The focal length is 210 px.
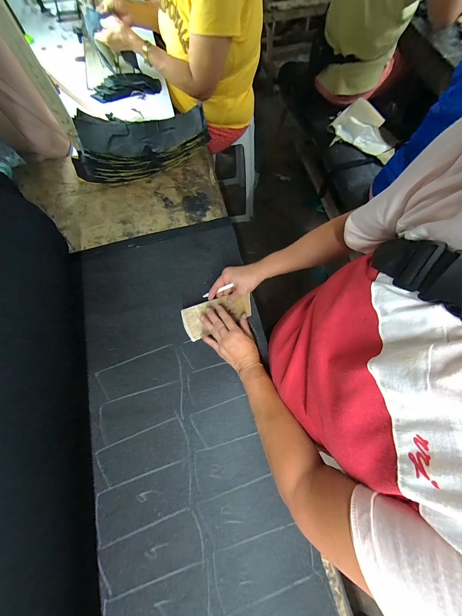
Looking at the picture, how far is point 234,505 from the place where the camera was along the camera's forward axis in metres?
0.38

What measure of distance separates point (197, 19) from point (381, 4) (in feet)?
2.64

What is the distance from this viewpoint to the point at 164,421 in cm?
42.3

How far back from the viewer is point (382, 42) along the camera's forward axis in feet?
2.69

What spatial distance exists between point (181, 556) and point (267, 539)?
15.1 centimetres

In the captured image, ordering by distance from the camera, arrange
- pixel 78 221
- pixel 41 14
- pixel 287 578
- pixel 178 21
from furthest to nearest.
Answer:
pixel 41 14 → pixel 178 21 → pixel 78 221 → pixel 287 578

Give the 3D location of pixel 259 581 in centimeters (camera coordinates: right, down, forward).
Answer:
(4.8, 45.4, 34.8)

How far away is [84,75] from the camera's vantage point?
82.3 centimetres

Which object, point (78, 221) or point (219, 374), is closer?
point (219, 374)

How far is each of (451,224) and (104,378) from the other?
0.56 m

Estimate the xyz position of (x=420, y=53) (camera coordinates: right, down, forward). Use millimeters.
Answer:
(780, -1044, 860)

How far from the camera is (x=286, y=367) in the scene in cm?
31.9

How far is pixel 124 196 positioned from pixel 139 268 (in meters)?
0.24

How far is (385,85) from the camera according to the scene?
3.165 ft

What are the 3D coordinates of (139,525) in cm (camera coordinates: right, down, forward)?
(-16.2, 38.6, 37.2)

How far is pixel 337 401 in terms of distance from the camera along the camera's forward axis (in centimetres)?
20.8

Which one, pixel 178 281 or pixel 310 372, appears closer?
pixel 310 372

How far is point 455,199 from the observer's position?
150 millimetres

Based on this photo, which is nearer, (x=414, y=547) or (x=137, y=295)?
(x=414, y=547)

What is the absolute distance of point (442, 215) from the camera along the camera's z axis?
0.16m

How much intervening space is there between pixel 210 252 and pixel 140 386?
0.35m

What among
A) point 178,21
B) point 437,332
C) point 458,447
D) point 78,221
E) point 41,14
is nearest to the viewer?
point 458,447

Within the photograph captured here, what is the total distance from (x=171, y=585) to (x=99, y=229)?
74.7 centimetres
